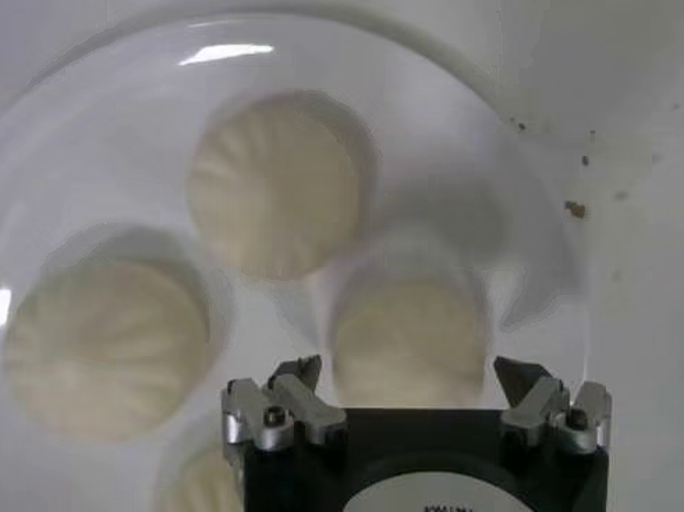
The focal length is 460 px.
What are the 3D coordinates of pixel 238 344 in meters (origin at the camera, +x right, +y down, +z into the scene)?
(-0.051, 0.044, 0.237)

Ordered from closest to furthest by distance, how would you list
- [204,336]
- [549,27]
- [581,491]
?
[581,491], [204,336], [549,27]

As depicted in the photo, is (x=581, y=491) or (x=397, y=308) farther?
(x=397, y=308)

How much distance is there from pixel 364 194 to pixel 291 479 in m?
0.146

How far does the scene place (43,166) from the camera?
21.8cm

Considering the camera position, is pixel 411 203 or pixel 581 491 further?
pixel 411 203

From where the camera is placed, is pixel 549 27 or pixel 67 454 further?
pixel 549 27

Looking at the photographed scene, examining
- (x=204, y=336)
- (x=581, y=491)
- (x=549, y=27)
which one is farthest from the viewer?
(x=549, y=27)

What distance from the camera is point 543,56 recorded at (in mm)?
253

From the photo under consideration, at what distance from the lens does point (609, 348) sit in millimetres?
256

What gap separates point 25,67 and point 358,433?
0.228 m

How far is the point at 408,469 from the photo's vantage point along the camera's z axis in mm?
131

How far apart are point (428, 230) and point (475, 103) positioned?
0.069 meters

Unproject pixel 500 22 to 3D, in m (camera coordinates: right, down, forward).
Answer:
(0.089, -0.130, 0.251)

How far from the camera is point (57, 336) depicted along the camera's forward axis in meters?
0.195

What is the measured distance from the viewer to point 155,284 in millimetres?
217

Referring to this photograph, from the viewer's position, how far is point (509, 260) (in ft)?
0.793

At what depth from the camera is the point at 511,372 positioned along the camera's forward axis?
0.198m

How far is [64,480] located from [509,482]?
20.9 cm

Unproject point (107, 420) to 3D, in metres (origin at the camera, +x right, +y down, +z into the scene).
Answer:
(-0.094, 0.067, 0.195)

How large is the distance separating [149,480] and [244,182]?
15.3 centimetres

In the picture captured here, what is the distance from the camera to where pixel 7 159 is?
0.213 meters

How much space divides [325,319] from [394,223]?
0.202ft
